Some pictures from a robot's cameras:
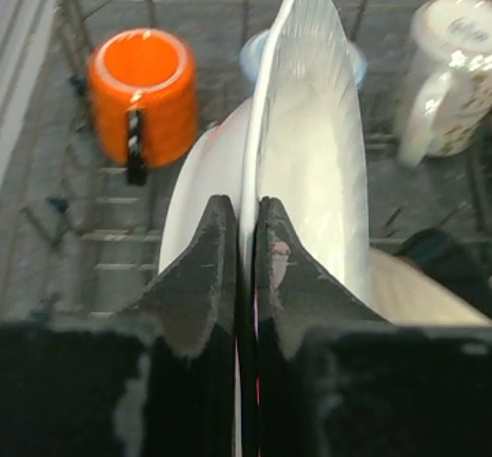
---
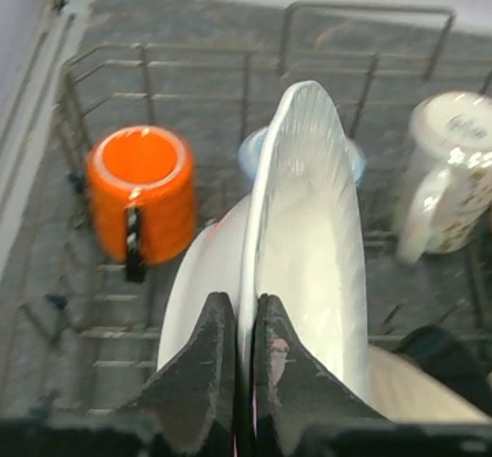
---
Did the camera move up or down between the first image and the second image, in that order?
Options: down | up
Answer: up
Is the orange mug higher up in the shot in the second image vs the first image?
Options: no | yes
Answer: no
